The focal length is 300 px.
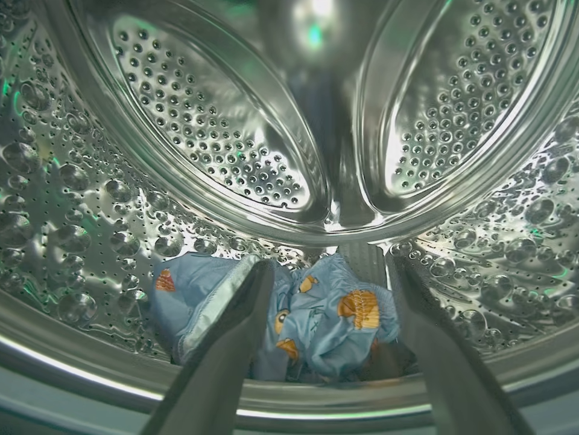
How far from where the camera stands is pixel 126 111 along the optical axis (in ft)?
1.242

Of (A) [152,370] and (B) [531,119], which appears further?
(B) [531,119]

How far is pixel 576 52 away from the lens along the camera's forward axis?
0.235 m

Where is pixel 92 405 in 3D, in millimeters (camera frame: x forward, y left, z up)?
(132, 86, -82)

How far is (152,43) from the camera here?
335 mm

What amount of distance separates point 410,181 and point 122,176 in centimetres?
34.0

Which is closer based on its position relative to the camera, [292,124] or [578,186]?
[578,186]

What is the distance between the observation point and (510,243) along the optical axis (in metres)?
0.252

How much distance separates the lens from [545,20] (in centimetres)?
25.1

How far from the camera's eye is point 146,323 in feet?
0.860

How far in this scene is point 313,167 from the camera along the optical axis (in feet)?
1.236

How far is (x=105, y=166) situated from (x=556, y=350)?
401mm

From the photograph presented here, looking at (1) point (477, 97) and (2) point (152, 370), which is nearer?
(2) point (152, 370)

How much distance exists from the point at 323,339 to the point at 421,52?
27.9cm

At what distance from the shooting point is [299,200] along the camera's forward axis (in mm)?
423

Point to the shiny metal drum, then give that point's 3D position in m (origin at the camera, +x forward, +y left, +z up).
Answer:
[59,182], at (0.289, 0.209, 0.032)

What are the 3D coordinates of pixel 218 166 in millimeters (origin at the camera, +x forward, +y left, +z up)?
(419, 96, 69)

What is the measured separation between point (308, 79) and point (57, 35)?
0.821 ft

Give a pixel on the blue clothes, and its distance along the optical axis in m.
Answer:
(325, 336), 0.189 m
